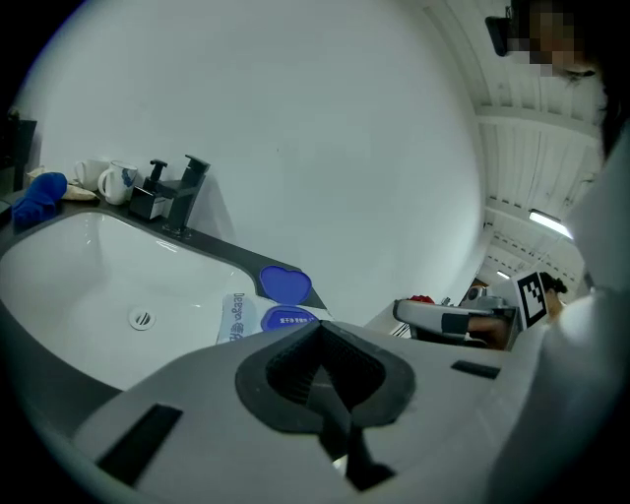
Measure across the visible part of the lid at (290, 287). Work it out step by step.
Actual size ~ 10.2 cm
Edge pixels: (260, 280), (309, 292)
Size in the image = sqrt((309 - 260)**2 + (292 - 280)**2) = 50 px
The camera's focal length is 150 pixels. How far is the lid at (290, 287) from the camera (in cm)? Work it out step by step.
Depth = focal length * actual size / size in the image = 150 * 10.2 / 50 = 30.6 cm
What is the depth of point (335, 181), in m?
0.463
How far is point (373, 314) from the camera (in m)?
0.966
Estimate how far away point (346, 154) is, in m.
0.436
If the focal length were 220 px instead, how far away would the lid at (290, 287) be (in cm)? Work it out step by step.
Depth = focal length * actual size / size in the image = 220 * 10.2 / 50 = 44.9 cm
